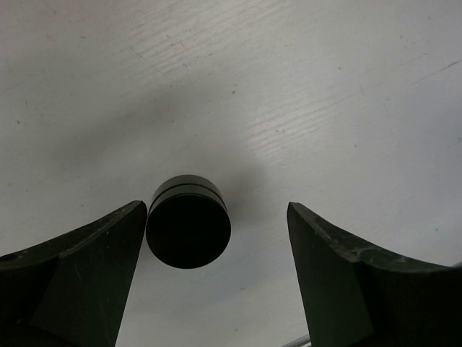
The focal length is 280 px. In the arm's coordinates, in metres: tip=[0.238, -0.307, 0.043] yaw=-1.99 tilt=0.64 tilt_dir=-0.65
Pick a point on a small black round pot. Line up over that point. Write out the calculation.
Small black round pot: at (188, 230)
Spot straight below the gripper: (215, 208)
Offset right in the image ≈ -0.015 m
Offset up in the image ≈ -0.011 m
Image right, in the arm's axes = (cos(yaw), sin(yaw)) = (cos(-1.99), sin(-1.99)) = (-0.407, -0.913)
Image up, in the arm's axes = (-sin(yaw), cos(yaw)) = (0.913, -0.407)
Move = offset right × image right + offset up × image up = -0.015 × (-0.407, -0.913) + (-0.011) × (0.913, -0.407) = (-0.004, 0.018) m
New position = tip + move = (0.238, -0.307) + (-0.004, 0.018) = (0.234, -0.289) m
Length of the move = √((-0.004)² + 0.018²) = 0.018 m
Lined up before moving (within 0.02 m)? 0.018 < 0.02, so yes
